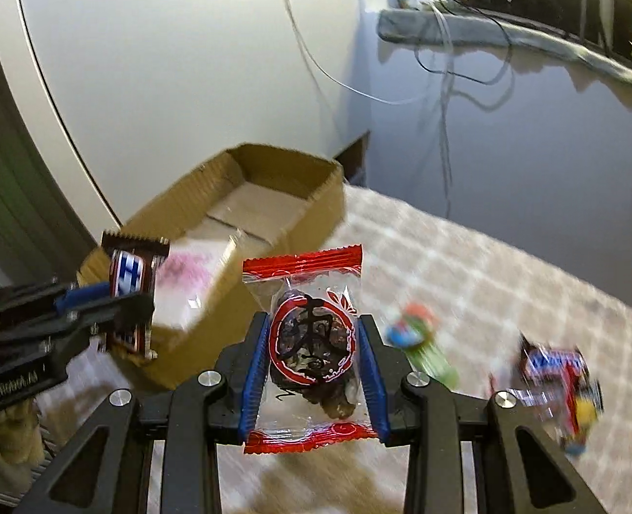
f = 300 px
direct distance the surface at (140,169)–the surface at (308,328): 34.3cm
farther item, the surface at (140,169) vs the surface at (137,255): the surface at (140,169)
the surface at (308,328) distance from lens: 10.5cm
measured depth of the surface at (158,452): 17.5cm
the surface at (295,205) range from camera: 35.0cm
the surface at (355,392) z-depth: 10.2cm
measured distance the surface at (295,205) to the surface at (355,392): 27.4cm
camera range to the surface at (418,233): 29.8cm
